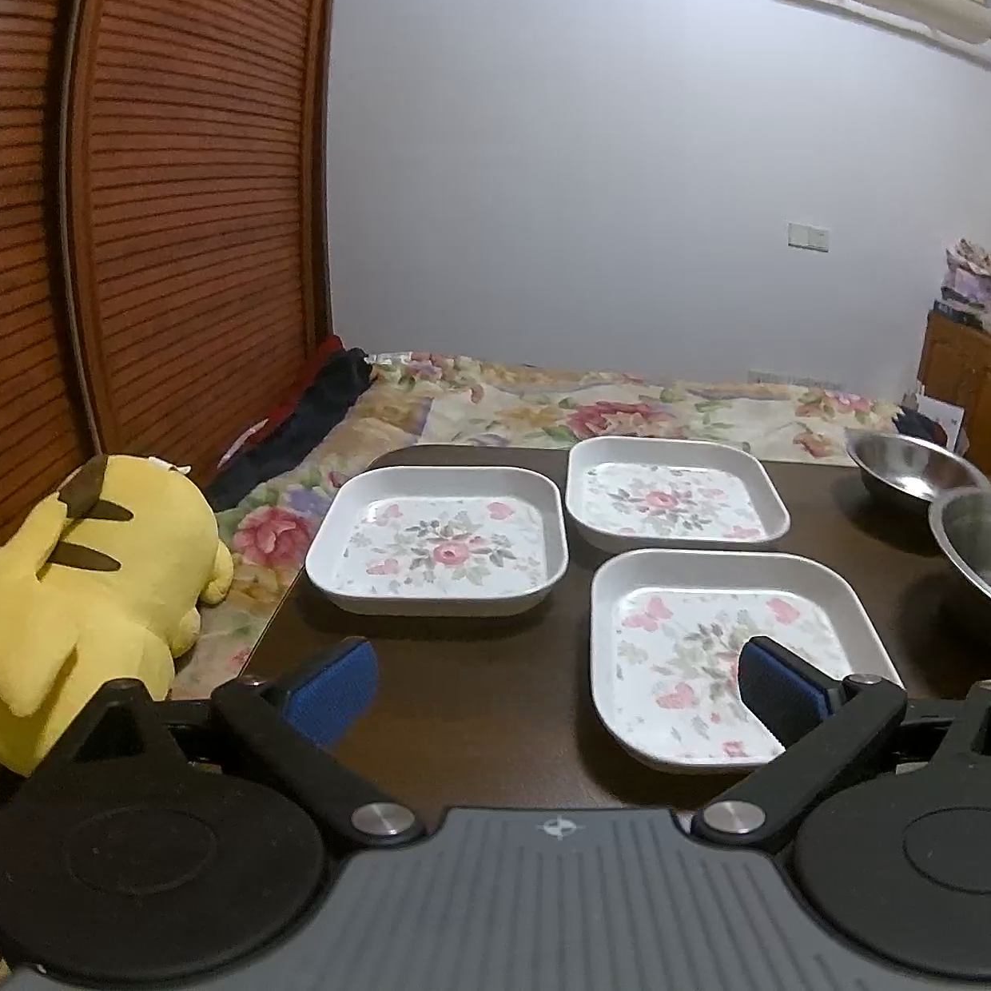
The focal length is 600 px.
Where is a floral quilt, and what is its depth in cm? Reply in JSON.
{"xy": [421, 397], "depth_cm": 122.3}
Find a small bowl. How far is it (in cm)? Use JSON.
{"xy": [923, 462], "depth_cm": 44.2}
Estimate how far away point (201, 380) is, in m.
0.812
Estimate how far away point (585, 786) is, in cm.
21.3
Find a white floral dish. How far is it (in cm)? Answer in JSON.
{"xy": [407, 542], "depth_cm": 34.9}
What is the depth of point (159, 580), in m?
0.511
